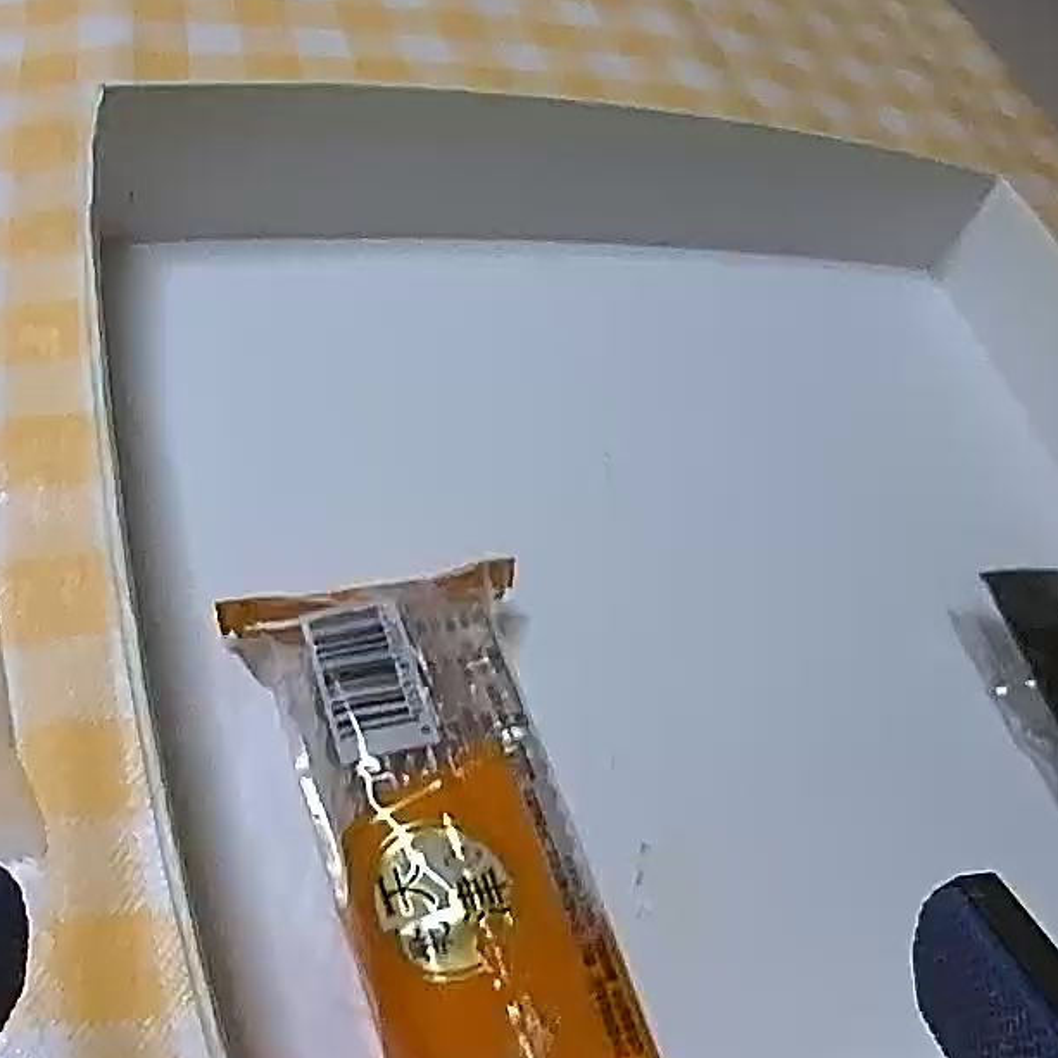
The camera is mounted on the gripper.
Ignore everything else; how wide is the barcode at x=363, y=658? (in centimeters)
2.2 centimeters
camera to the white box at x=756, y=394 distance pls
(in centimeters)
34.9 centimeters
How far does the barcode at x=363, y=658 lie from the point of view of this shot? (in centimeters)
23.4 centimeters
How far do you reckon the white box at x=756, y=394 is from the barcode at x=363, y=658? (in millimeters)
178 millimeters
